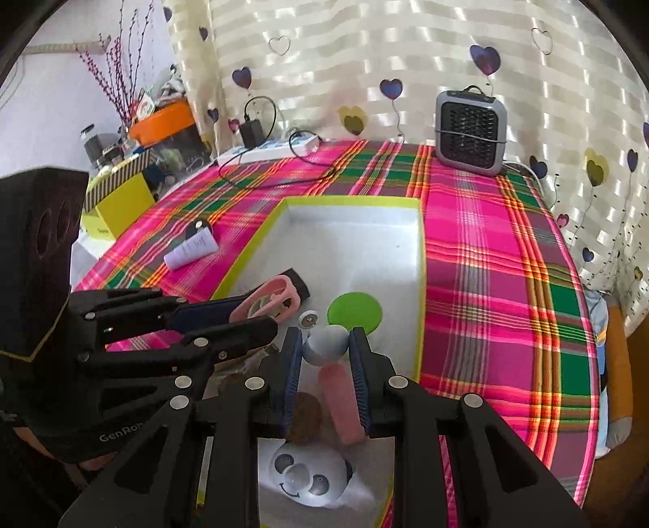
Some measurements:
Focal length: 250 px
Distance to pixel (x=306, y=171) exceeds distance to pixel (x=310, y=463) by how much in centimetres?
~30 centimetres

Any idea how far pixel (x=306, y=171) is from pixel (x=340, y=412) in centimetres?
~39 centimetres

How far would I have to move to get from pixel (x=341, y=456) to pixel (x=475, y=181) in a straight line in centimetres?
~38 centimetres

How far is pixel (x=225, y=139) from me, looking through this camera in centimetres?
~60 centimetres

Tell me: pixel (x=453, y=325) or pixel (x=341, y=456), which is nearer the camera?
pixel (x=341, y=456)

